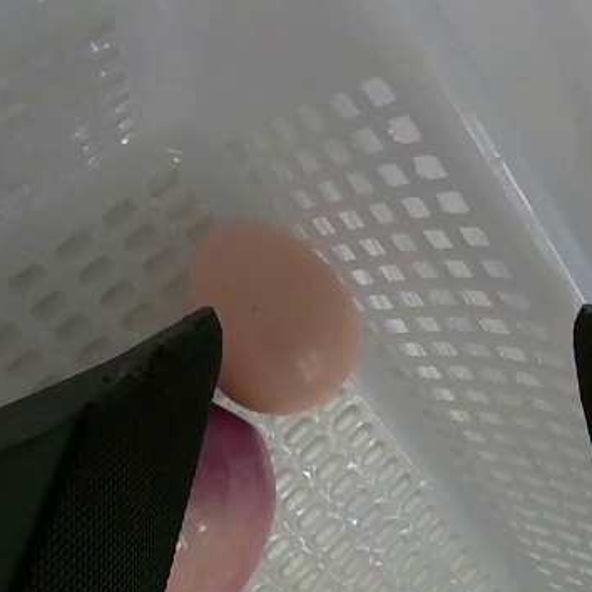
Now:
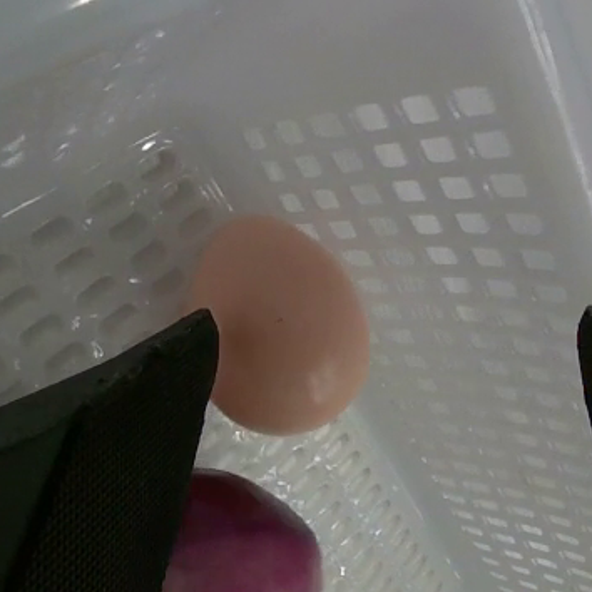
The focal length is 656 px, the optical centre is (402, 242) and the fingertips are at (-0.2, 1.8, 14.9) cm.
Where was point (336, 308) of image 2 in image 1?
[319, 297]
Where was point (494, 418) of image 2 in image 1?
[493, 402]
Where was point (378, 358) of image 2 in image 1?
[384, 347]
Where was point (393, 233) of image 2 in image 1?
[361, 225]
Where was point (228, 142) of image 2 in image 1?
[218, 156]
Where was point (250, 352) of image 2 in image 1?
[243, 341]
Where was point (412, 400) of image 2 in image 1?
[421, 388]
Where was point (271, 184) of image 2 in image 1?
[259, 191]
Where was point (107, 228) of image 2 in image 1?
[123, 238]
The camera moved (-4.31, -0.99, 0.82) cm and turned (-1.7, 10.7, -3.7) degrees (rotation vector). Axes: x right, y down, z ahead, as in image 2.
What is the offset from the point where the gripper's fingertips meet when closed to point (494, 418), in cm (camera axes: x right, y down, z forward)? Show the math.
Match in image 1: (493, 402)
Lens distortion: small
Corrected for the turn = (493, 402) rotated by (1.7, -10.7, 3.7) degrees = (360, 382)
Shift in x = 360 − 494 = -134 px
Pixels from centre = 360 − 402 = -42 px
Depth = (focal length × move right − pixels from centre × move ahead) ÷ shift = (656 × (-4.31) − (-42) × 0.82) ÷ (-134) = (-2827.36 − (-34.44)) ÷ (-134) = -2792.92 ÷ (-134) = 20.8 cm
Right of the camera = (x − centre x) × depth ÷ focal length = (494 − 402) × 20.8 ÷ 656 = 2.9 cm
Down from the camera = (y − centre y) × depth ÷ focal length = (418 − 242) × 20.8 ÷ 656 = 5.6 cm
Offset = (right, down, depth) − fingertips = (2.9, 5.6, 20.8) − (-0.2, 1.8, 14.9) = (3.1, 3.8, 5.9) cm
Is that point where the fingertips would close? no
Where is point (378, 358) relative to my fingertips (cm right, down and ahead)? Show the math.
Match in image 1: (384, 347)
Lens distortion: small
Corrected for the turn = (384, 347) rotated by (1.7, -10.7, 3.7) degrees = (253, 324)
Shift in x = 253 − 378 = -125 px
Pixels from centre = 253 − 402 = -149 px
Depth = (focal length × move right − pixels from centre × move ahead) ÷ shift = (656 × (-4.31) − (-149) × 0.82) ÷ (-125) = (-2827.36 − (-122.18)) ÷ (-125) = -2705.18 ÷ (-125) = 21.6 cm
Right of the camera = (x − centre x) × depth ÷ focal length = (378 − 402) × 21.6 ÷ 656 = -0.8 cm
Down from the camera = (y − centre y) × depth ÷ focal length = (358 − 242) × 21.6 ÷ 656 = 3.8 cm
Offset = (right, down, depth) − fingertips = (-0.8, 3.8, 21.6) − (-0.2, 1.8, 14.9) = (-0.6, 2.0, 6.7) cm
Is that point where the fingertips would close? no
